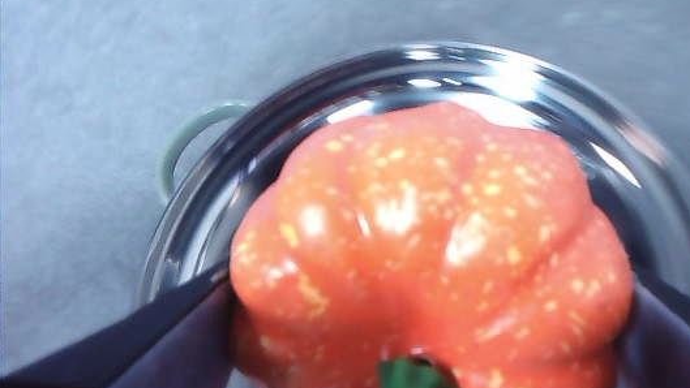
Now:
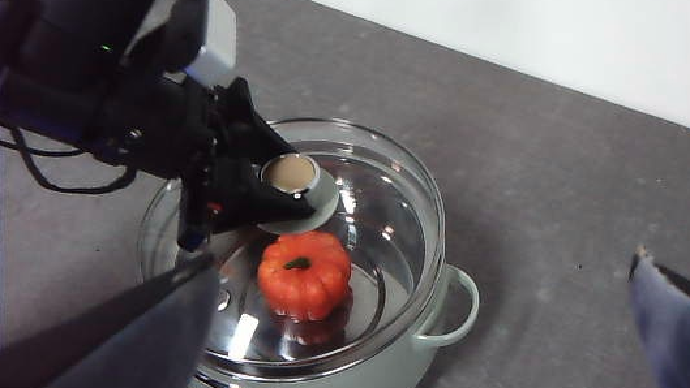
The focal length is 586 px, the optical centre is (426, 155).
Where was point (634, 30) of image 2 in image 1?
out of view
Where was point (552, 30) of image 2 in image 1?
out of view
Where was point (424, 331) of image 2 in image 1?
out of view
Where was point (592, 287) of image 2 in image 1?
out of view
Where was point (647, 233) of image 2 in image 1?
out of view
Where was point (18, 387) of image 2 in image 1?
on the gripper
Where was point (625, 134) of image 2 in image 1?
out of view
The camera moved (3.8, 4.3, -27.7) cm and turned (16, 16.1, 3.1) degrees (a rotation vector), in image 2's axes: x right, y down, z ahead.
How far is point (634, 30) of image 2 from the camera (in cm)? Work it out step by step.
In image 1: out of view, so can't triangulate
Depth ≈ 75.7 cm
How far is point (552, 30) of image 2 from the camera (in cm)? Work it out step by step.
In image 1: out of view, so can't triangulate
Depth ≈ 81.5 cm
